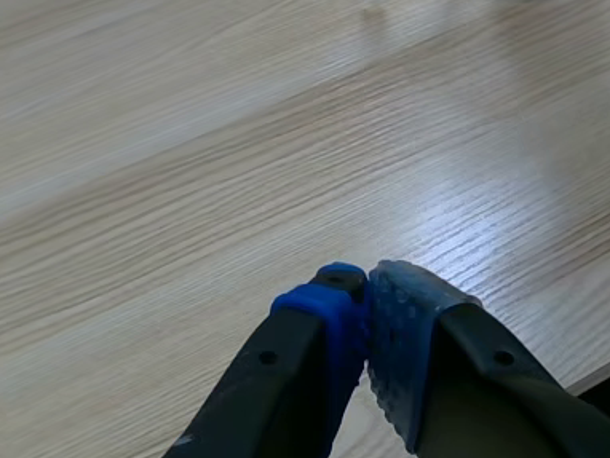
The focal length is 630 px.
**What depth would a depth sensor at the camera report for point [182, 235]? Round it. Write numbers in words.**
twenty-nine centimetres

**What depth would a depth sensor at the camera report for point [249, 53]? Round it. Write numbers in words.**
thirty-seven centimetres

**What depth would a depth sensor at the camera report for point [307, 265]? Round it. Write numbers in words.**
twenty-seven centimetres

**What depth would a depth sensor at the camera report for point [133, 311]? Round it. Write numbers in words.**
twenty-six centimetres

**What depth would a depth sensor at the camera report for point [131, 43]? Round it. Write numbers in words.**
forty centimetres

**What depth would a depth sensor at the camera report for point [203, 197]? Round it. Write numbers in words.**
thirty centimetres

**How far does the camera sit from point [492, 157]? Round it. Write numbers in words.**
twenty-nine centimetres

